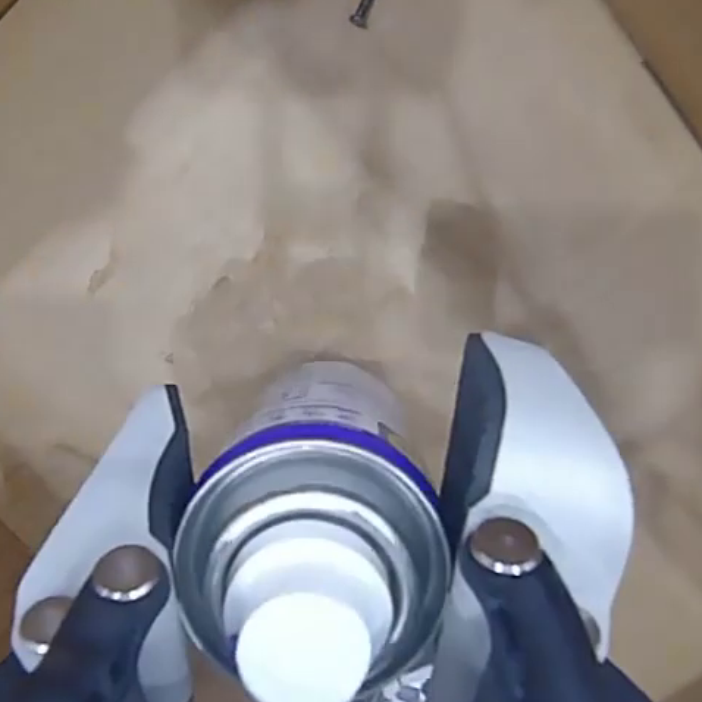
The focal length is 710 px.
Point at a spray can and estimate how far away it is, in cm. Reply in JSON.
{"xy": [312, 557], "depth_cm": 8.8}
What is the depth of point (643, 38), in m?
0.166
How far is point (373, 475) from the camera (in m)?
0.097
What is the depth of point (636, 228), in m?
0.186
